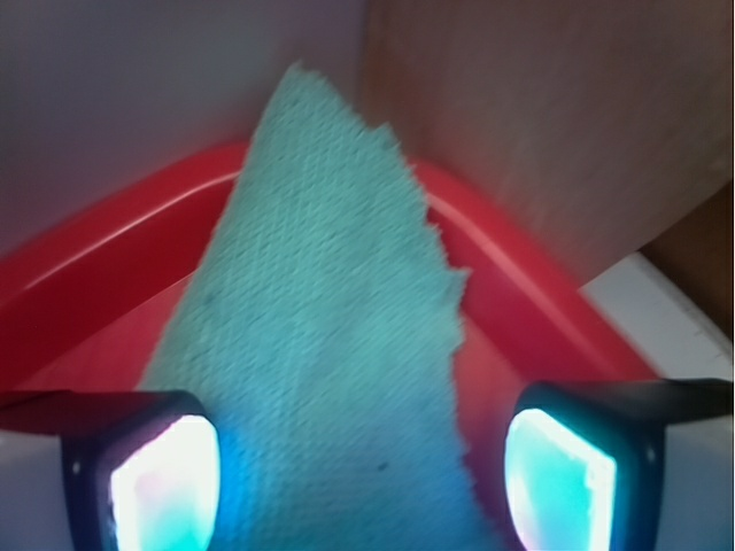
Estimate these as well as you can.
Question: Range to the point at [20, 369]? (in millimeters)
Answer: Around 80 mm

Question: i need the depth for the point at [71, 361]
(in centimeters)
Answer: Around 8.5 cm

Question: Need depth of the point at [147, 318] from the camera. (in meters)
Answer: Around 0.091 m

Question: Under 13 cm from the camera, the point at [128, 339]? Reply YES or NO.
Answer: YES

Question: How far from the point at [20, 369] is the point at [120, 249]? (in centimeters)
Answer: Around 3.7 cm

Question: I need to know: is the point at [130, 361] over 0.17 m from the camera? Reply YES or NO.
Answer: NO

